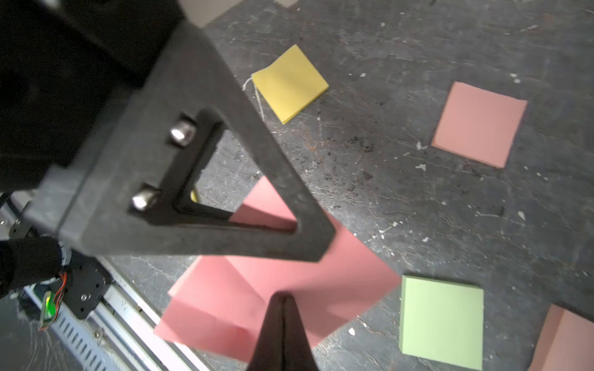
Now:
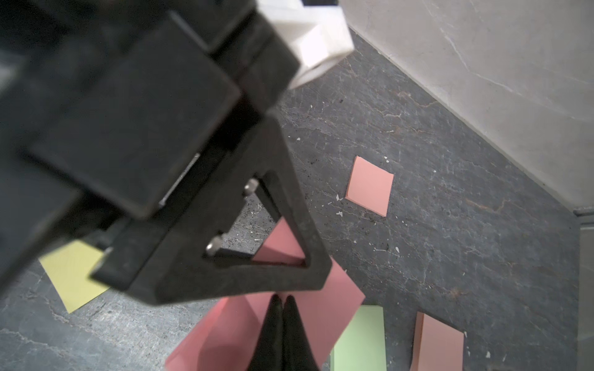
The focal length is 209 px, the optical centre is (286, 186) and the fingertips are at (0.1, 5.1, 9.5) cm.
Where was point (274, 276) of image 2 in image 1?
[241, 240]
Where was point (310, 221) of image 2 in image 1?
[292, 176]
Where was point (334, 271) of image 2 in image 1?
[341, 242]
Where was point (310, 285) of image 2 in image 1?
[297, 255]
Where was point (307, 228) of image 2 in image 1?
[287, 185]
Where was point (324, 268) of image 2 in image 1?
[320, 236]
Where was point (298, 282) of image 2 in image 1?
[278, 249]
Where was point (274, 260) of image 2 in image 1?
[254, 222]
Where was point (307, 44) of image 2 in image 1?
out of view
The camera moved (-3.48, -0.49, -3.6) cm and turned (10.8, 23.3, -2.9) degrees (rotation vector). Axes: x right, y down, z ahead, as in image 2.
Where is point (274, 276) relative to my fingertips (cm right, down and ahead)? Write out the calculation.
Match in image 1: (241, 240)
Lens distortion: small
With the camera's turn undone = (241, 240) rotated by (-10.8, -23.3, 2.9) degrees = (123, 297)
Shift in x = 123 - 274 = -151 px
Pixels from centre = 123 - 286 = -163 px
Depth = (focal length * move right - pixels from centre * move ahead) / shift = (209 * (-3.48) - (-163) * (-3.6)) / (-151) = (-727.32 - 586.8) / (-151) = -1314.12 / (-151) = 8.7 cm
Right of the camera ≈ -0.5 cm
Down from the camera ≈ 3.5 cm
From the fingertips = (right, down, depth) - fingertips = (-0.5, 3.5, 8.7) - (0.1, 5.1, 9.5) = (-0.6, -1.6, -0.8) cm
Between the fingers? maybe
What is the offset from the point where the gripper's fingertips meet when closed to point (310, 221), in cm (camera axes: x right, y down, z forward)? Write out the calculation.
Match in image 1: (292, 176)
Lens distortion: small
With the camera's turn undone = (292, 176) rotated by (-10.8, -23.3, 2.9) degrees = (202, 215)
Shift in x = 202 - 310 = -108 px
Pixels from centre = 202 - 286 = -84 px
Depth = (focal length * move right - pixels from centre * move ahead) / shift = (209 * (-3.48) - (-84) * (-3.6)) / (-108) = (-727.32 - 302.4) / (-108) = -1029.72 / (-108) = 9.5 cm
Right of the camera = (x - centre x) * depth / focal length = (310 - 286) * 9.5 / 209 = 1.1 cm
Down from the camera = (y - centre y) * depth / focal length = (221 - 186) * 9.5 / 209 = 1.6 cm
From the fingertips = (right, down, depth) - fingertips = (1.1, 1.6, 9.5) - (0.1, 5.1, 9.5) = (1.0, -3.5, 0.0) cm
Between the fingers? no
